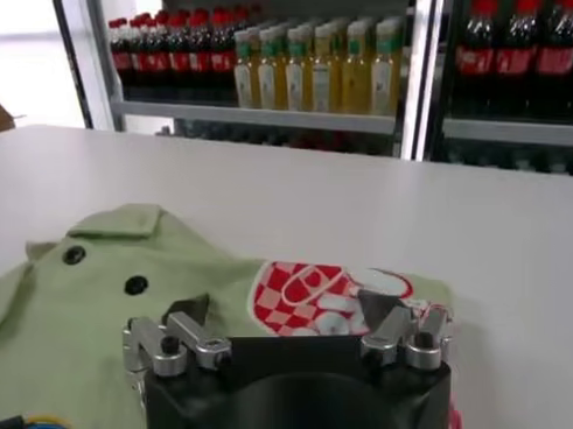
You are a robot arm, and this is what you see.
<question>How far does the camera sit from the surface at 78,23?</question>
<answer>194 cm.</answer>
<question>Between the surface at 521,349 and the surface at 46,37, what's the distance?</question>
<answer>259 cm.</answer>
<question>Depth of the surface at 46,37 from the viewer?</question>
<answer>209 cm.</answer>
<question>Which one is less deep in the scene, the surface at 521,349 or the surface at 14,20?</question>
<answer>The surface at 521,349.</answer>
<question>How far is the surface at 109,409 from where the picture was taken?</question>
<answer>21 cm.</answer>
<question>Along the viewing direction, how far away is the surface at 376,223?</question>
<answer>34 cm.</answer>
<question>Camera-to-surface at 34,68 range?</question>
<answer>222 cm.</answer>
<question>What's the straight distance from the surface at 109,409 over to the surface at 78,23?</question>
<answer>226 cm.</answer>
